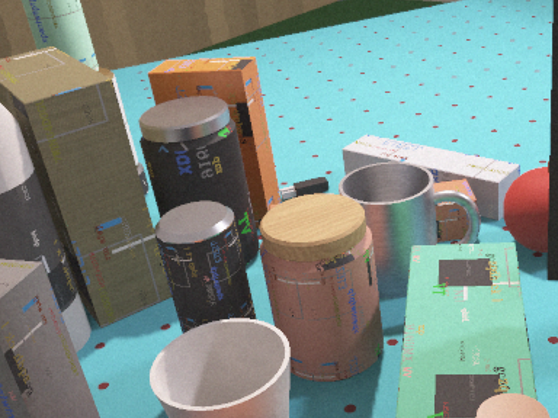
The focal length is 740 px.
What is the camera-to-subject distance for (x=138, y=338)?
61.4 centimetres

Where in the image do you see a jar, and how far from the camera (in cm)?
(198, 160), 62.2 cm

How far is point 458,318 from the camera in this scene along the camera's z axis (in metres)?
0.45

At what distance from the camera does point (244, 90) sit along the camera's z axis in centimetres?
68.0

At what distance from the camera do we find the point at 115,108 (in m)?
0.58

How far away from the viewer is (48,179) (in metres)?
0.58

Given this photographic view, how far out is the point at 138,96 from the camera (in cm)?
121.0

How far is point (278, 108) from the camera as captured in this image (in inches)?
41.91
